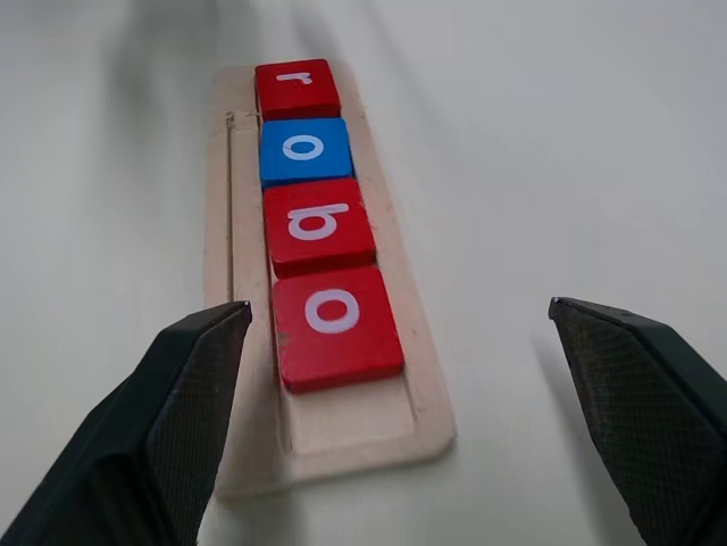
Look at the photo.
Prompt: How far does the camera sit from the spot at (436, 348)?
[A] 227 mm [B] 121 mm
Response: [B] 121 mm

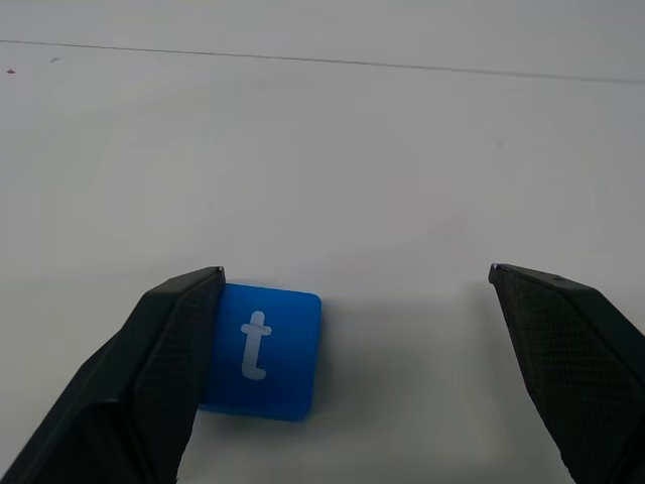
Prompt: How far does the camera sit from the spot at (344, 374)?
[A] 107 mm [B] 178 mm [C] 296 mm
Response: [A] 107 mm

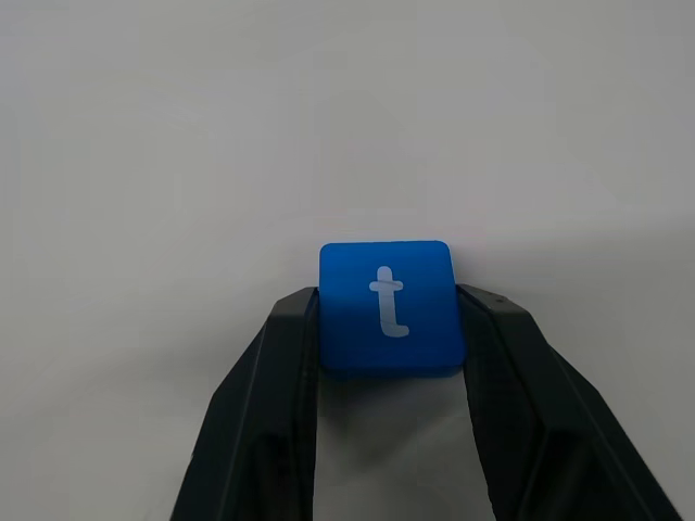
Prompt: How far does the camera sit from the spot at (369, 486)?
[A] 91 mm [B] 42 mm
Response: [A] 91 mm

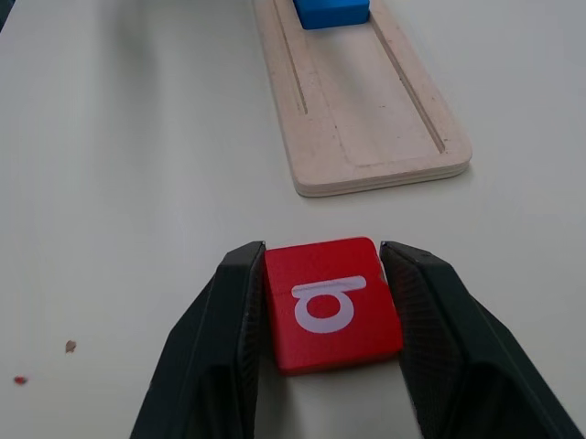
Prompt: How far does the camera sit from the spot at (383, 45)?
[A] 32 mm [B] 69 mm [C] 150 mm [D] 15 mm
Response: [C] 150 mm

